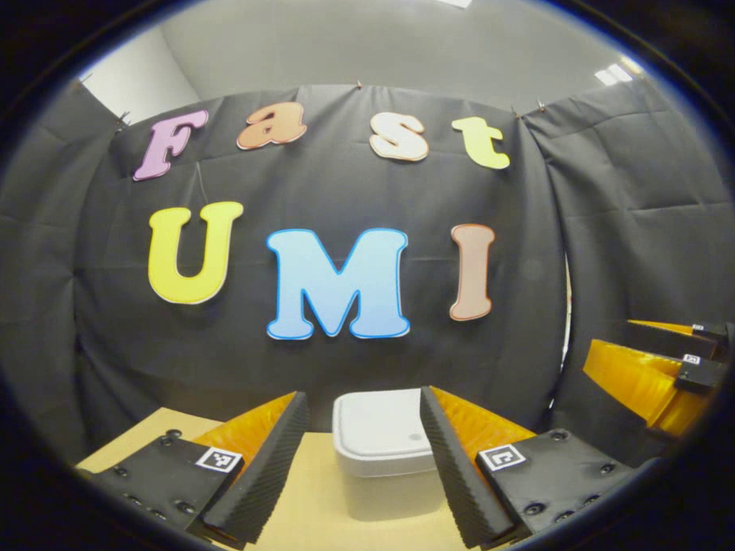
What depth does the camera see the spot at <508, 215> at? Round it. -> 29 inches
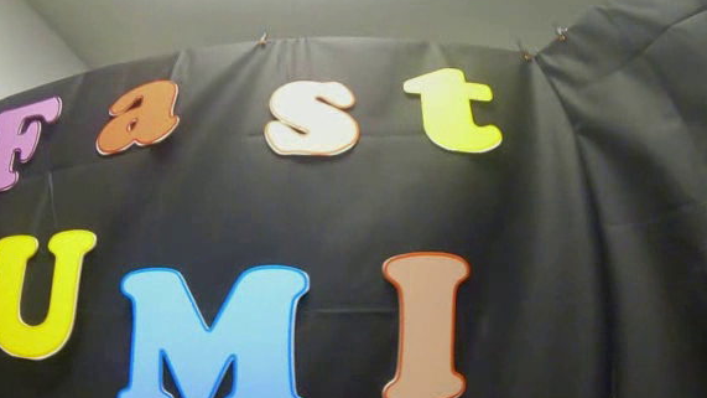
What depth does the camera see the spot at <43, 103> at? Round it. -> 32 inches
